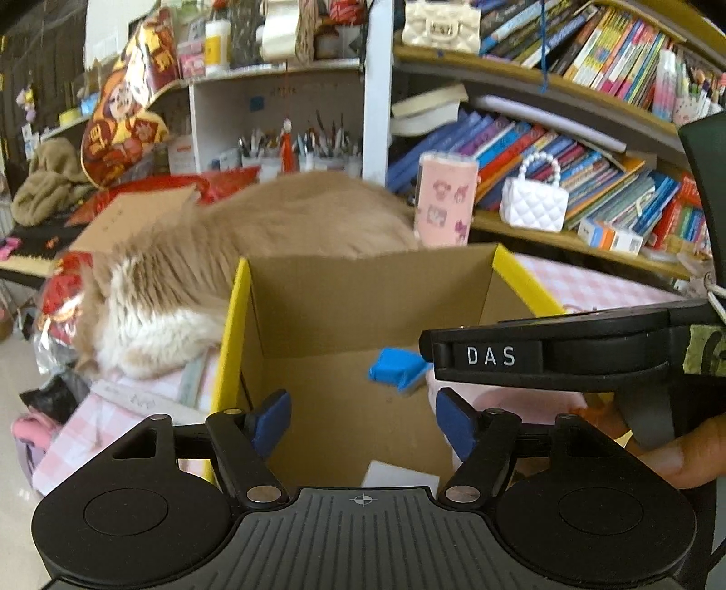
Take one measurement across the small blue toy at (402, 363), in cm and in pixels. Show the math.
Physical span ≈ 3.4 cm
Endpoints: (393, 385), (408, 351)
Span in pixels = √((408 − 393)² + (385 − 351)²) = 37 px
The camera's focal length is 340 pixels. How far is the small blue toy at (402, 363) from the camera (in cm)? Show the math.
Distance = focal length × physical span ÷ span in pixels = 340 × 3.4 ÷ 37 = 31.2 cm
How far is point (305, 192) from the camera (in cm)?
42.8
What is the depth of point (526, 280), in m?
0.262
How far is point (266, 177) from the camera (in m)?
0.625
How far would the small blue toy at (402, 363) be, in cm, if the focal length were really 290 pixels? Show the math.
Distance = focal length × physical span ÷ span in pixels = 290 × 3.4 ÷ 37 = 26.6 cm
